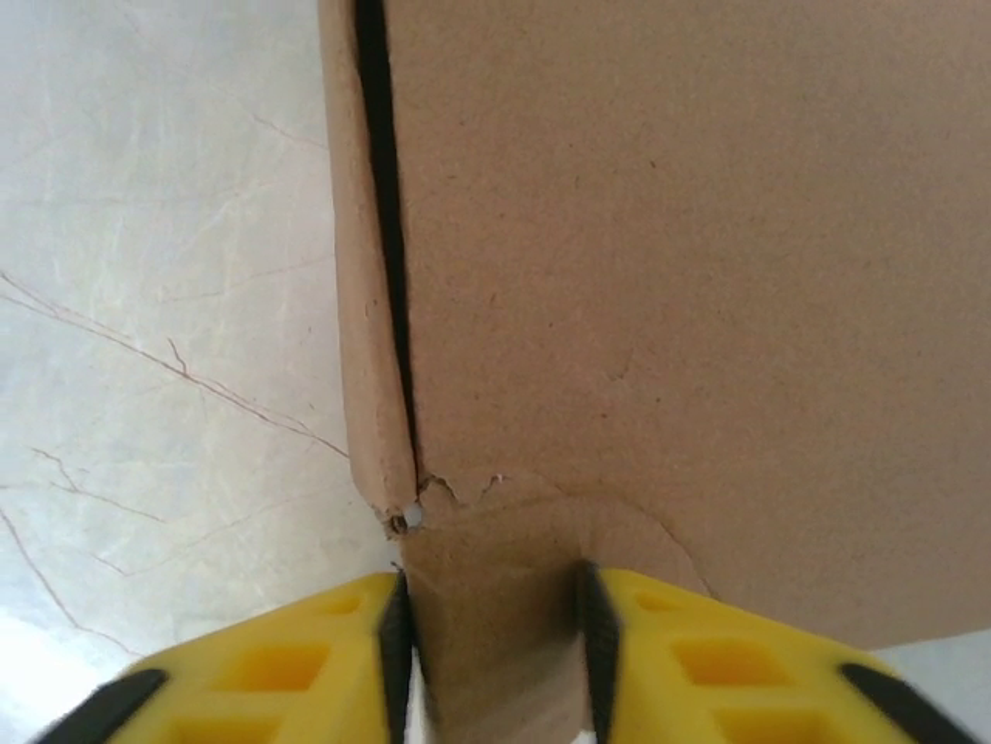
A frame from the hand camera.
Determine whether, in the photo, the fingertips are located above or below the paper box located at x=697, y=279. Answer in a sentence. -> The fingertips appear below the paper box located at x=697, y=279 in the photo.
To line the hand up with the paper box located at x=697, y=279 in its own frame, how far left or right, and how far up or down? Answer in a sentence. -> The in-plane displacement from the gripper axis to the paper box located at x=697, y=279 amounts to 0.036m right and 0.040m up.
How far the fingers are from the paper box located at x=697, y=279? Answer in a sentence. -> The paper box located at x=697, y=279 is located 0.065m from the end effector's fingertips.
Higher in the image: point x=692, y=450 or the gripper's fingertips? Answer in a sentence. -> Point x=692, y=450 is higher in the image.
